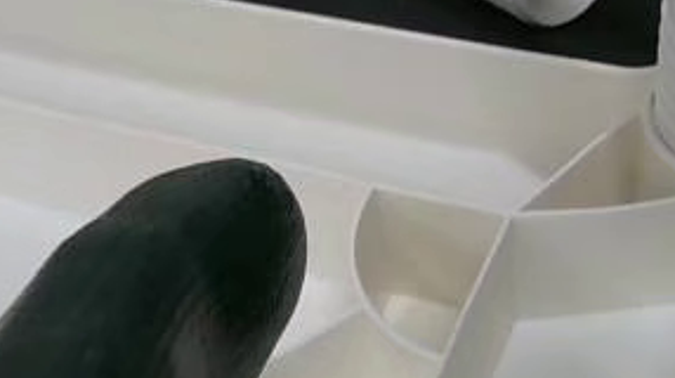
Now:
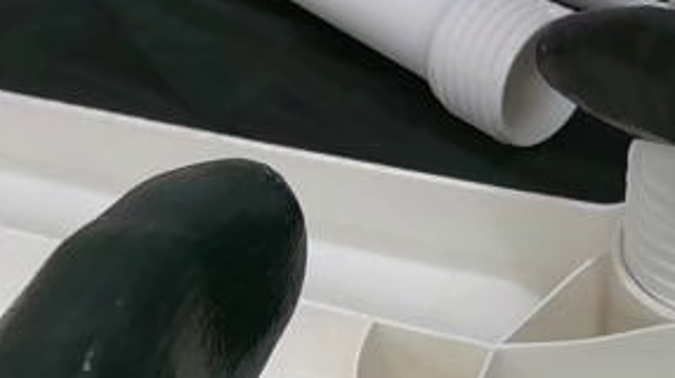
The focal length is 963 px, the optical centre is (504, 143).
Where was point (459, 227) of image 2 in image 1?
[473, 97]
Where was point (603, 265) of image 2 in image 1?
[631, 129]
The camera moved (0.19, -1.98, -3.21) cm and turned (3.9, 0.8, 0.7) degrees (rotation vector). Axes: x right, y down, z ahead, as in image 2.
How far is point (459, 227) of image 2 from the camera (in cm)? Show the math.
Match in image 1: (473, 97)
Lens distortion: small
With the camera's turn undone = (473, 97) rotated by (-3.9, -0.8, -0.7) degrees = (459, 163)
Shift in y = 163 - 227 = -64 px
Pixels from centre = 163 - 143 = 20 px
Depth = (focal length · move down - pixels from centre · move ahead) / shift = (963 · (-1.98) - 20 · (-3.21)) / (-64) = (-1906.74 - (-64.2)) / (-64) = -1842.54 / (-64) = 28.8 cm
